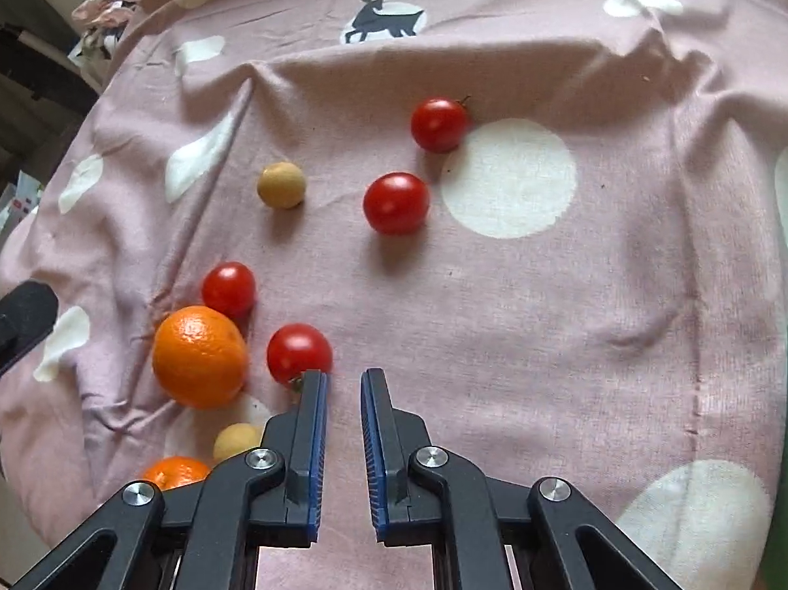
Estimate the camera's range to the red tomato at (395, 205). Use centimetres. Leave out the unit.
17.2
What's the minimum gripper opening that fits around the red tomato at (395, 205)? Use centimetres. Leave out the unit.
2.9
